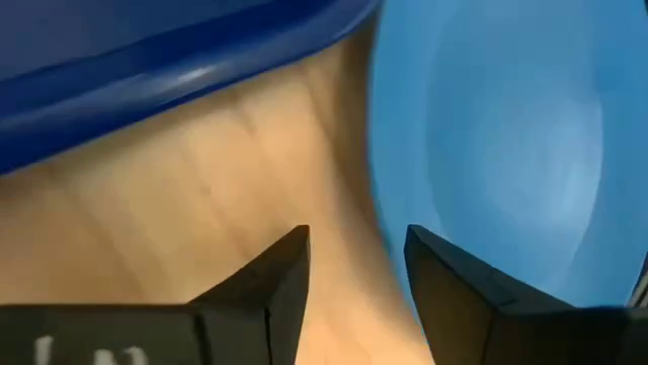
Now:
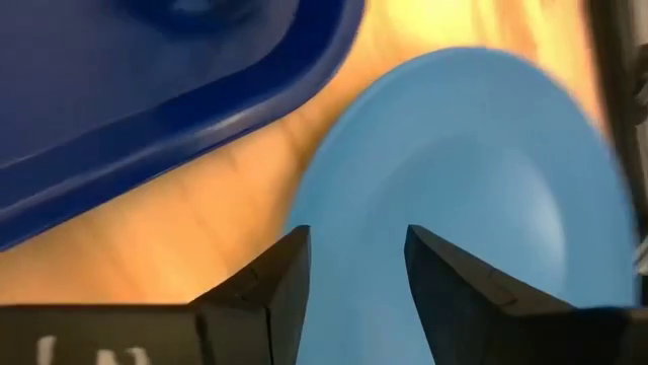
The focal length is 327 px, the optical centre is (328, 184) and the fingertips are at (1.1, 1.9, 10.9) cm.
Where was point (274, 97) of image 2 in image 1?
[286, 36]
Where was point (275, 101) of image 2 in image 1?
[288, 42]
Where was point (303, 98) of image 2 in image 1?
[323, 41]
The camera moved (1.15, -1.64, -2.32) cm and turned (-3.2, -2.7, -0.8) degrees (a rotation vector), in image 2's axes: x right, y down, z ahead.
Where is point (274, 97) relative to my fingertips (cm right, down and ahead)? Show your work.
Match in image 1: (286, 36)
Lens distortion: small
Without the rotation = (286, 36) rotated by (3.2, 2.7, 0.8) degrees = (303, 14)
Disparity in y = 14 - 97 = -83 px
Pixels from centre = 14 - 184 = -170 px
Depth = (focal length · move down - pixels from centre · move ahead) / disparity = (327 · (-1.64) - (-170) · (-2.32)) / (-83) = (-536.28 - 394.4) / (-83) = -930.68 / (-83) = 11.2 cm
Right of the camera = (x - centre x) · depth / focal length = (274 - 328) · 11.2 / 327 = -1.8 cm
Down from the camera = (y - centre y) · depth / focal length = (97 - 184) · 11.2 / 327 = -3.0 cm
From the fingertips = (right, down, depth) - fingertips = (-1.8, -3.0, 11.2) - (1.1, 1.9, 10.9) = (-2.9, -4.9, 0.3) cm
Between the fingers? no
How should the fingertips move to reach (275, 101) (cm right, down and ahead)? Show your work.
Match in image 1: (288, 42)
Lens distortion: small
Without the rotation = (288, 42) rotated by (3.2, 2.7, 0.8) degrees = (305, 20)
Disparity in y = 20 - 101 = -81 px
Pixels from centre = 20 - 184 = -164 px
Depth = (focal length · move down - pixels from centre · move ahead) / disparity = (327 · (-1.64) - (-164) · (-2.32)) / (-81) = (-536.28 - 380.48) / (-81) = -916.76 / (-81) = 11.3 cm
Right of the camera = (x - centre x) · depth / focal length = (275 - 328) · 11.3 / 327 = -1.8 cm
Down from the camera = (y - centre y) · depth / focal length = (101 - 184) · 11.3 / 327 = -2.9 cm
From the fingertips = (right, down, depth) - fingertips = (-1.8, -2.9, 11.3) - (1.1, 1.9, 10.9) = (-2.9, -4.8, 0.4) cm
Between the fingers? no
